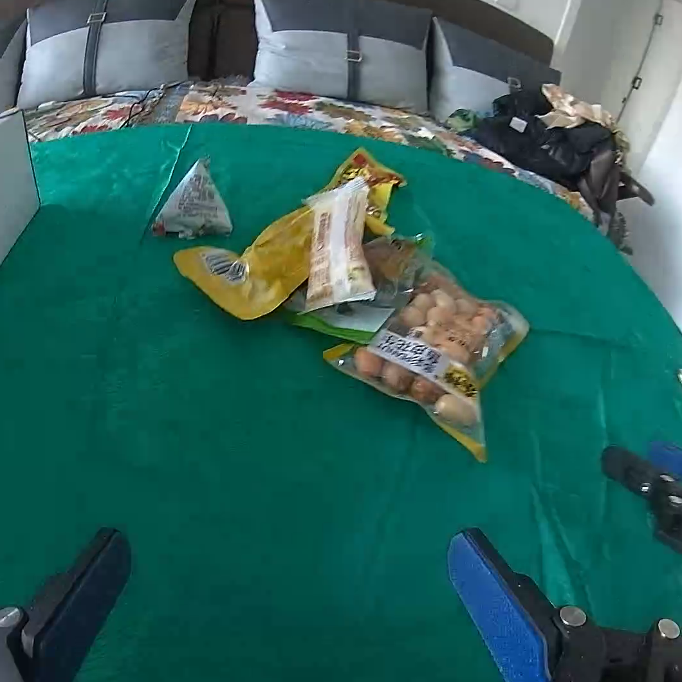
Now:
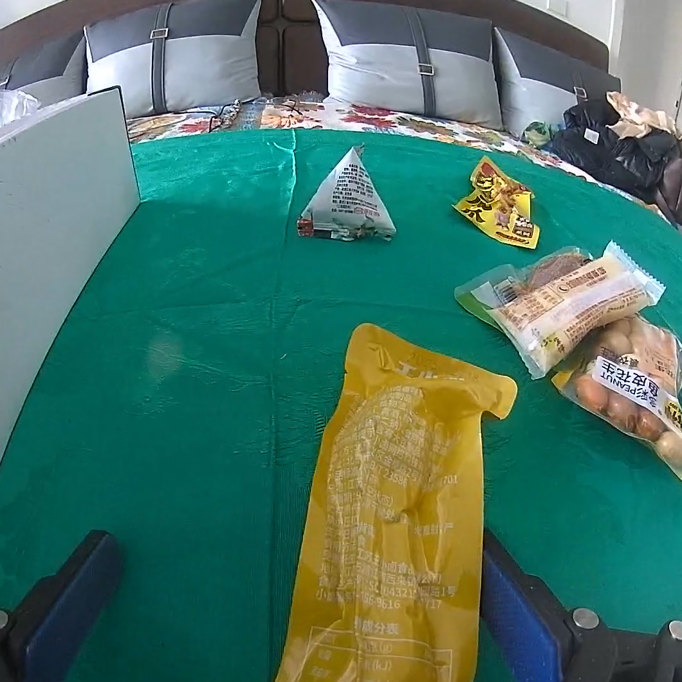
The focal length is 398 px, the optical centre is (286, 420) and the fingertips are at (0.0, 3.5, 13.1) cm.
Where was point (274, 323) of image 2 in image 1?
[115, 313]
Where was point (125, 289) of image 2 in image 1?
[16, 288]
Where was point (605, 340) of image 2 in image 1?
[397, 315]
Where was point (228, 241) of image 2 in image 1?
[97, 244]
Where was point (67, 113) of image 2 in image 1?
out of view
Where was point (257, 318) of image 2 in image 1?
[104, 312]
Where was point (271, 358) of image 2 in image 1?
[108, 341]
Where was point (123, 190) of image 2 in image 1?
[21, 202]
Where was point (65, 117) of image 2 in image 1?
out of view
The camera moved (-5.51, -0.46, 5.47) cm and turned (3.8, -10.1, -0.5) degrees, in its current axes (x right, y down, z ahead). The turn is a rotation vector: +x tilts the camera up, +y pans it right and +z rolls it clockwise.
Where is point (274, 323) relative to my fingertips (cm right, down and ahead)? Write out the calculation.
Match in image 1: (115, 313)
Lens distortion: too large to triangulate
Depth by eye ≈ 17.2 cm
Right of the camera = (x - centre x) × depth / focal length = (274 - 286) × 17.2 / 398 = -0.5 cm
Down from the camera = (y - centre y) × depth / focal length = (323 - 420) × 17.2 / 398 = -4.2 cm
From the fingertips = (right, down, depth) - fingertips = (-0.5, -4.2, 17.2) - (0.0, 3.5, 13.1) = (-0.5, -7.7, 4.1) cm
If I closed now, would that point be between the fingertips? no
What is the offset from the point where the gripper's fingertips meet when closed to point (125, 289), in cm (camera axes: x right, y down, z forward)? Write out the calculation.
Match in image 1: (16, 288)
Lens distortion: too large to triangulate
Depth by eye ≈ 19.2 cm
Right of the camera ≈ -8.6 cm
Down from the camera ≈ -7.0 cm
From the fingertips = (right, down, depth) - fingertips = (-8.6, -7.0, 19.2) - (0.0, 3.5, 13.1) = (-8.6, -10.5, 6.1) cm
If I closed now, would that point be between the fingertips? no
